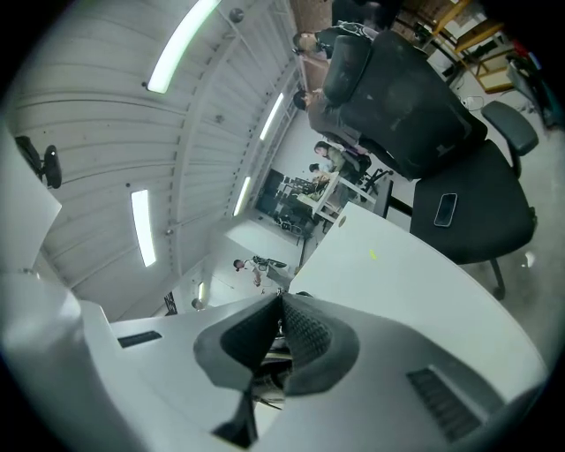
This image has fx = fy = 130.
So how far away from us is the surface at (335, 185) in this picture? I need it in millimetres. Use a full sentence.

Seen from the camera, the surface at (335, 185) lies at a depth of 1493 mm.

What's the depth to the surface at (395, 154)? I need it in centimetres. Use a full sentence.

From where the picture was taken, the surface at (395, 154) is about 49.4 cm away.

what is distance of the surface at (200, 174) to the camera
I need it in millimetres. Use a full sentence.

The distance between the lens and the surface at (200, 174) is 2199 mm.

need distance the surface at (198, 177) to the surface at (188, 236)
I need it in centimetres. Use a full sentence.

The direct distance between the surface at (198, 177) and the surface at (188, 236) works out to 139.0 cm.

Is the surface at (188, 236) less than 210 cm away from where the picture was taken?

no

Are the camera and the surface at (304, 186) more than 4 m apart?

no

